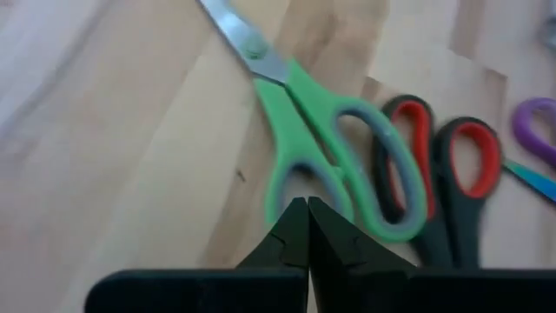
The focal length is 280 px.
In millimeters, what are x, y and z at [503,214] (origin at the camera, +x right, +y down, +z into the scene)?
(122, 30, 152)

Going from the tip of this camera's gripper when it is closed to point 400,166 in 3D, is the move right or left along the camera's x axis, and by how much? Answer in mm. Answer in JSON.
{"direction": "right", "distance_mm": 49}

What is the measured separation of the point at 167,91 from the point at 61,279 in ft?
0.295

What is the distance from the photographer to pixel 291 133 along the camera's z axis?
0.134 m

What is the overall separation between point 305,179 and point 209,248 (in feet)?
0.175

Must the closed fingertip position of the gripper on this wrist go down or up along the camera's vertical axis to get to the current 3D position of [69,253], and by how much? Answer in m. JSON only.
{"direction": "down", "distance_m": 0.019}

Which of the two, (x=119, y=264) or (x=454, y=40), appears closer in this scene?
(x=119, y=264)

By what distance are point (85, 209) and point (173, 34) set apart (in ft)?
0.306

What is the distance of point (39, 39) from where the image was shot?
13.1cm

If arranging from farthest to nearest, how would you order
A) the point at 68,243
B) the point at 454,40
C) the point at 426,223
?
1. the point at 454,40
2. the point at 426,223
3. the point at 68,243

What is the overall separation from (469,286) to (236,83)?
12.9 cm

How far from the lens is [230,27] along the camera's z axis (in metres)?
0.148

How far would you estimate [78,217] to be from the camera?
0.116 m

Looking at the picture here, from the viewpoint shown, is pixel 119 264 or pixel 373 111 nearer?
pixel 119 264

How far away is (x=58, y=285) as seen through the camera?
109mm

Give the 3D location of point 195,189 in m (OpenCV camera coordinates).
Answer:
(-0.038, 0.014, 0.127)

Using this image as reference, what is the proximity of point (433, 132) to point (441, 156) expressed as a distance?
0.049 feet

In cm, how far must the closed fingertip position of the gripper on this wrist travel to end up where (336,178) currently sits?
2.9

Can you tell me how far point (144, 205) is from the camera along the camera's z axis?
0.121m

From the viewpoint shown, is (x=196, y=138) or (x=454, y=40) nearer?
(x=196, y=138)

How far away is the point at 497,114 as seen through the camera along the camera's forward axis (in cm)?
16.8

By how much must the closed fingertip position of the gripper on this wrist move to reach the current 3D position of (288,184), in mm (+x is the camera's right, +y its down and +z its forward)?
(-6, -7, 25)

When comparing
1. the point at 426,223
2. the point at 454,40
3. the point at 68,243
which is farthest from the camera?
the point at 454,40

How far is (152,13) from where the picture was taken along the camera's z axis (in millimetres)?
144

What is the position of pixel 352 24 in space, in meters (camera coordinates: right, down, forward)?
(0.042, -0.079, 0.165)

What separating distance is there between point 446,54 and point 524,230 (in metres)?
0.110

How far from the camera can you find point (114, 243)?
0.380ft
